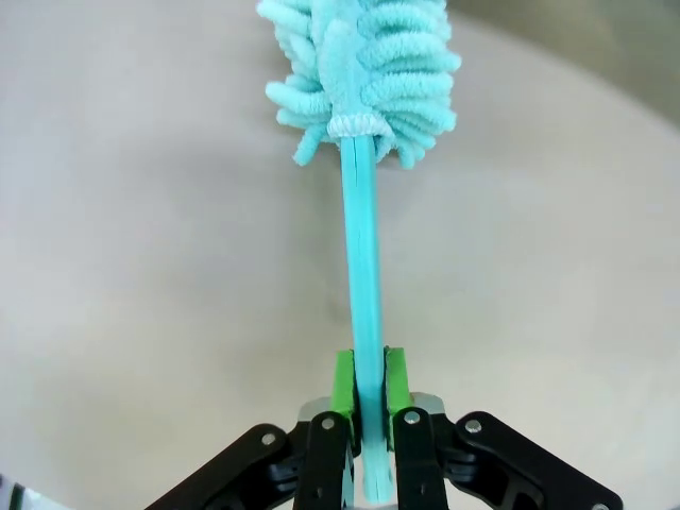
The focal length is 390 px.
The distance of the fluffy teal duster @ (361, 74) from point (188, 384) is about 0.187 m.
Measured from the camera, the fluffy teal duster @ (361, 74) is 0.120 m away.
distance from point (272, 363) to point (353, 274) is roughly 0.106 m
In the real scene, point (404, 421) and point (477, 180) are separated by 0.145 m, point to point.
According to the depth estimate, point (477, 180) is 0.201 m from the camera.
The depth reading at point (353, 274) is 0.127 m.
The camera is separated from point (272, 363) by 0.208 m.
